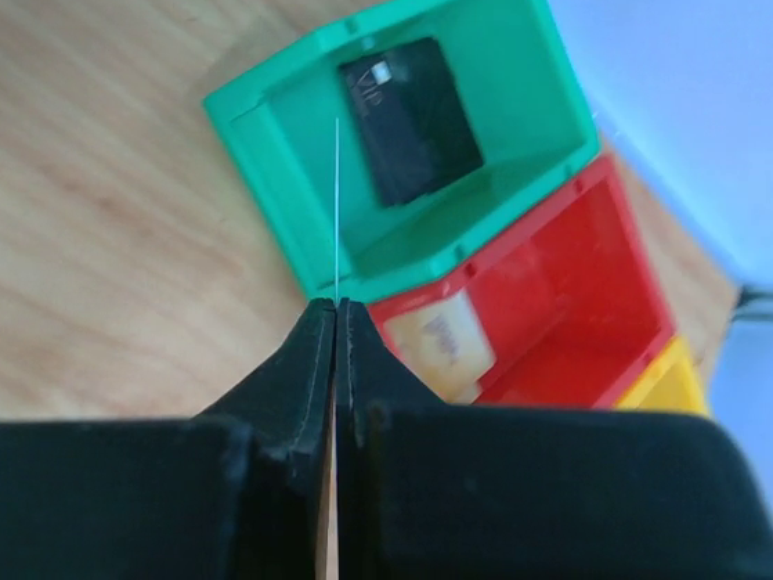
To head to the black credit card at (408,119), should the pale card at (448,335) move down or up in the image?
A. down B. up
B
To get to the green bin at (527,69), must the black credit card at (408,119) move right or left in the picture?
A. right B. left
A
Relative to the red bin at (582,291), tell me if the thin credit card at (336,193) is right or left in the image.
A. right B. left
B
Find the pale card at (448,335) in the image. Is the red bin at (582,291) to the right or left of it?
A. right B. left
A
